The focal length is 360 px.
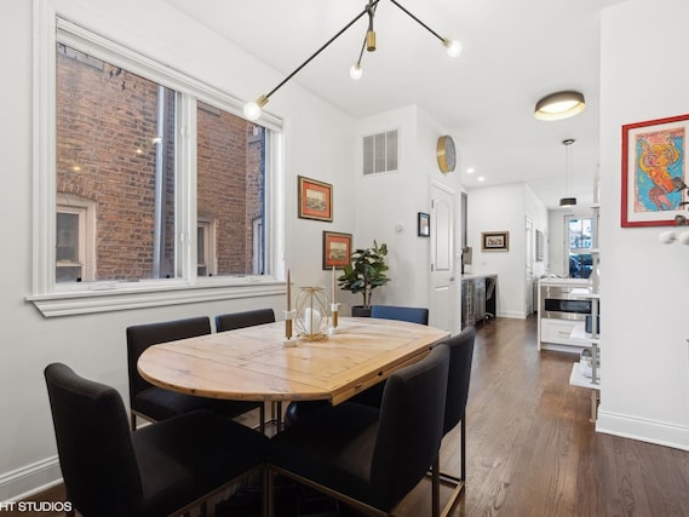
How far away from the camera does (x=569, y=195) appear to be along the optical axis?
8.19 meters

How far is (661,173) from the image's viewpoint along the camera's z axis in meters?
2.12

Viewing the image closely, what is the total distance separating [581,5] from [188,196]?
9.85 ft

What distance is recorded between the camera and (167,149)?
2614 millimetres

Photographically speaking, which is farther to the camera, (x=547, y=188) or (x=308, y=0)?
(x=547, y=188)

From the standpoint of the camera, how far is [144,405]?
5.97 ft

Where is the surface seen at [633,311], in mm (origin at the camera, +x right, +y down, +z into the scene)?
(1873, 344, 2214)

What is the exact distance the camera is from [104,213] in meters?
2.28

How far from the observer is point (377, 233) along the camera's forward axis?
4.04 metres

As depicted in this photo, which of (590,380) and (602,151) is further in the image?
(590,380)

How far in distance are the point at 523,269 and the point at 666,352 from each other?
519cm

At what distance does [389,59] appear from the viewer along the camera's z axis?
2978mm

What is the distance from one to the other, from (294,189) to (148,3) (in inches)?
65.0

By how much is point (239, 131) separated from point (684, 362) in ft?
11.8

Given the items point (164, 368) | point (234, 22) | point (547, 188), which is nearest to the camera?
point (164, 368)

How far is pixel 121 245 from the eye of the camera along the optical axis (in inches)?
93.0

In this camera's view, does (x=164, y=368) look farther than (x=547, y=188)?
No

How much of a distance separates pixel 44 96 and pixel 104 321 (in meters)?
1.23

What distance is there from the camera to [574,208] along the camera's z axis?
9.58m

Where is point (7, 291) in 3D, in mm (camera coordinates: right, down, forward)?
(-1624, 158, 1792)

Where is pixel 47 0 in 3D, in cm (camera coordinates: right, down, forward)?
(-152, -132, 189)

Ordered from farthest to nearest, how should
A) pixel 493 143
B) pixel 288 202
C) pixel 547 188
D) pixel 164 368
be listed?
pixel 547 188, pixel 493 143, pixel 288 202, pixel 164 368

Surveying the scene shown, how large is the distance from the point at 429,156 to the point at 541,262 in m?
6.79
